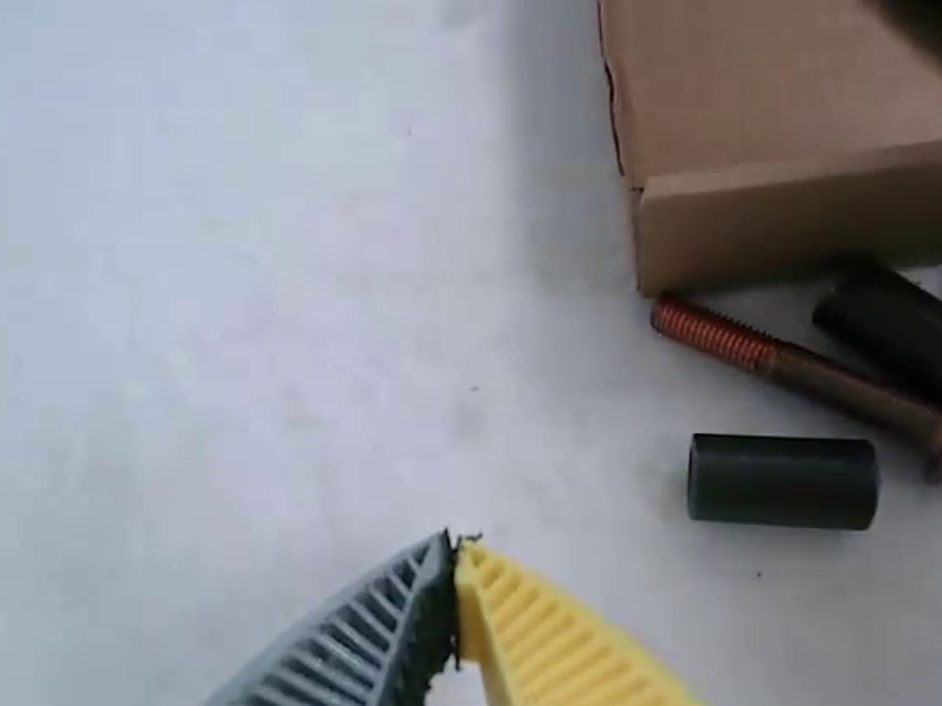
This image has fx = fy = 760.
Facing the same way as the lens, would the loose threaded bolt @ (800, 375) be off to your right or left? right
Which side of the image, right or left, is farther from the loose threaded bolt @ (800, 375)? left
